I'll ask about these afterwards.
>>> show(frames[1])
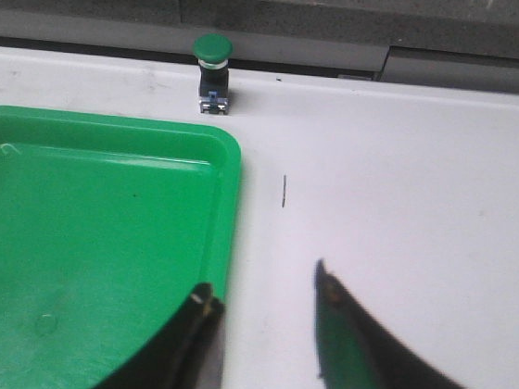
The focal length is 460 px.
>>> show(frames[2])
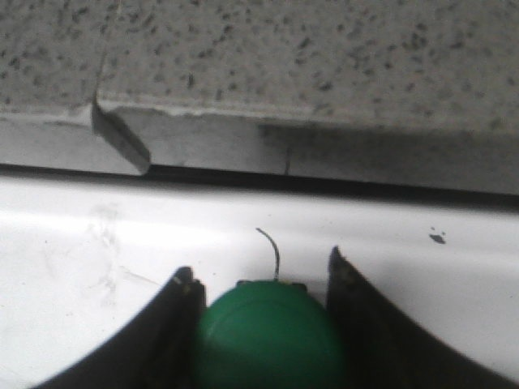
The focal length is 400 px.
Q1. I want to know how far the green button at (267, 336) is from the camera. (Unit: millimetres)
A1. 91

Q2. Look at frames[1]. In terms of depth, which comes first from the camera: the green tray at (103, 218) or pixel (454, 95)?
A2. green tray at (103, 218)

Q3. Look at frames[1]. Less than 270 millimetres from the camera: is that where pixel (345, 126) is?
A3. No

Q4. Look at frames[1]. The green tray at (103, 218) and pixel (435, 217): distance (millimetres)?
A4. 301

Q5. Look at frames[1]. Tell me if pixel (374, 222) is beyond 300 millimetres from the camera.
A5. Yes

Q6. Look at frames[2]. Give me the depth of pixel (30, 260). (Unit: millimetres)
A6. 188

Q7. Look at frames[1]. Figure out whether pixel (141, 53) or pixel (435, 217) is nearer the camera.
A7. pixel (435, 217)

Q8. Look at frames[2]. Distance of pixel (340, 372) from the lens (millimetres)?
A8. 90

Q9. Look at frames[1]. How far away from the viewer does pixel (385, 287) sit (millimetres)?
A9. 384

